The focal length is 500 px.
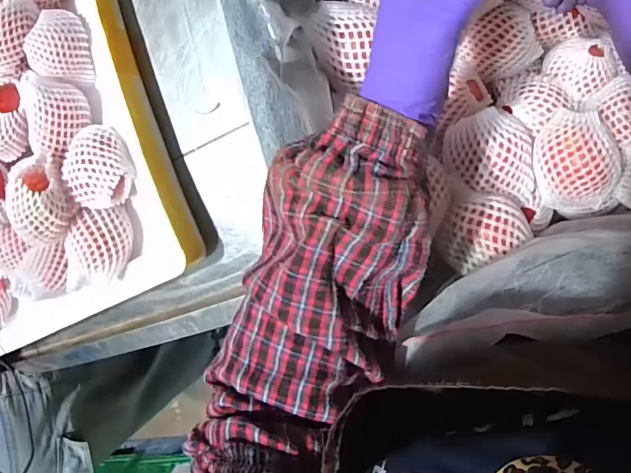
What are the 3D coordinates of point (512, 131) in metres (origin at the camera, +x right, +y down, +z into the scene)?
(0.167, -0.089, 0.394)

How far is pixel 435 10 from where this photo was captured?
0.754 ft

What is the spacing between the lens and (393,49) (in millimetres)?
253

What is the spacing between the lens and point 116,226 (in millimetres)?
488

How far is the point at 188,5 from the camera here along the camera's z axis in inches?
18.74

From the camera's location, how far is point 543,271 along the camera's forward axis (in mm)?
313

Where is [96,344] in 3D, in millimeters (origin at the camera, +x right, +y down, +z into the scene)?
(-288, 145, 592)

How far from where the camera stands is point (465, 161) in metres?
0.409

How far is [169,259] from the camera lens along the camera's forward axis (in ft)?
1.607

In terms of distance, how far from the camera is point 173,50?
1.619 ft

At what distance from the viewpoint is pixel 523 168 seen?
0.405m
